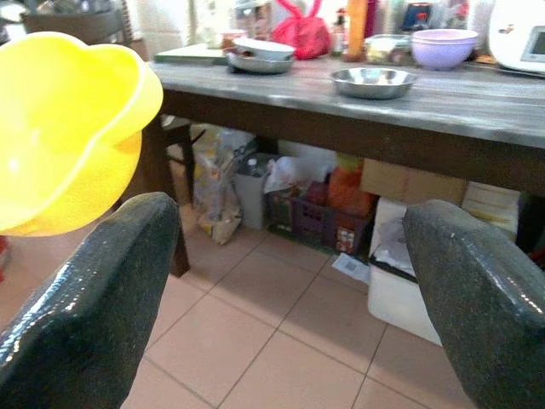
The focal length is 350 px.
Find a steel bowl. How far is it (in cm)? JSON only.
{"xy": [379, 87], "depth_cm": 58.7}
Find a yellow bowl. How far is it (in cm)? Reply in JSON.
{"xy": [78, 102], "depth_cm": 19.7}
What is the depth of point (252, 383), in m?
0.92
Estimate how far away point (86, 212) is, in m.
0.16
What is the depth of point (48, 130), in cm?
20.2
